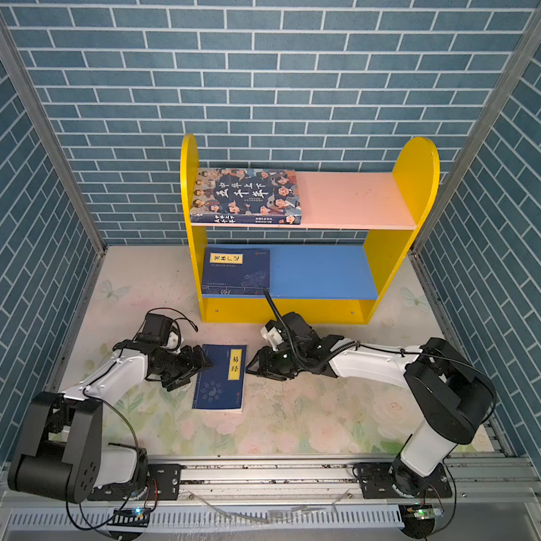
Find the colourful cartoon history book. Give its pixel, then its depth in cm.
(221, 195), 73.5 cm
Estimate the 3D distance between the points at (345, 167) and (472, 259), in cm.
46.4
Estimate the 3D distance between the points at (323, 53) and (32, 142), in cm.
79.8
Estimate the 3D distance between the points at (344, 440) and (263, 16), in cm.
100.6
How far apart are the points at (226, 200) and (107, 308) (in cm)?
60.3
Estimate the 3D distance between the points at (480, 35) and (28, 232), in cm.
121.5
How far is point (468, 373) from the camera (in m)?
0.495
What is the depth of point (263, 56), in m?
0.801
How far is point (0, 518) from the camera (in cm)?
71.5
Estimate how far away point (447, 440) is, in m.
0.489
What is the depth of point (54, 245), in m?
1.002
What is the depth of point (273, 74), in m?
0.829
